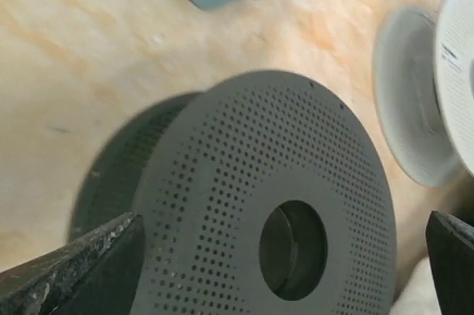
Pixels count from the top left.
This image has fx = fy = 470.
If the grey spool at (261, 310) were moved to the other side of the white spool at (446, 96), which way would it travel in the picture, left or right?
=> right
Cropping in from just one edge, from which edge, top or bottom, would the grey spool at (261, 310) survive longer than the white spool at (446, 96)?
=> top
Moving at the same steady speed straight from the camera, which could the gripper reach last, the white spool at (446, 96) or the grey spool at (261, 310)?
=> the white spool
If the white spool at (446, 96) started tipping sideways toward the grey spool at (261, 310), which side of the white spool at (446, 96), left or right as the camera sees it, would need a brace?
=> left
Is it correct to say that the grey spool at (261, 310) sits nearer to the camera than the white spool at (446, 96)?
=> yes
